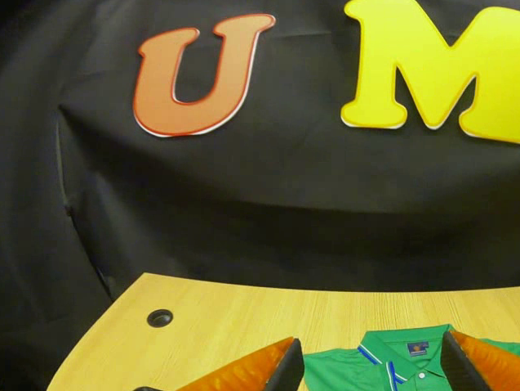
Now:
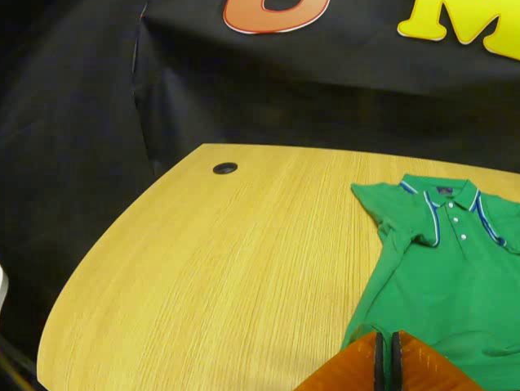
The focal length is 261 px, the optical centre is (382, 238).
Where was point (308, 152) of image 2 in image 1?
[249, 294]
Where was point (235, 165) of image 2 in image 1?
[171, 313]
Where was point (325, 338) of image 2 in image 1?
out of view
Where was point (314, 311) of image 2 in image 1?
out of view
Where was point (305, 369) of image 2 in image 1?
out of view
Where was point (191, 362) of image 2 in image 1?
out of view
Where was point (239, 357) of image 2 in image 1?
out of view
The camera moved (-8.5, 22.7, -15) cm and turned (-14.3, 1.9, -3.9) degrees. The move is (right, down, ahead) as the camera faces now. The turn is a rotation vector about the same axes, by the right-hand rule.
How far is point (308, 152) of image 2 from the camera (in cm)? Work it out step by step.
Same point in image 1: (249, 294)
Lens distortion: too large to triangulate
Estimated depth ≈ 58.5 cm
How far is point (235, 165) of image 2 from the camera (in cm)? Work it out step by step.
Same point in image 1: (171, 313)
Lens distortion: too large to triangulate
Estimated depth ≈ 49.1 cm
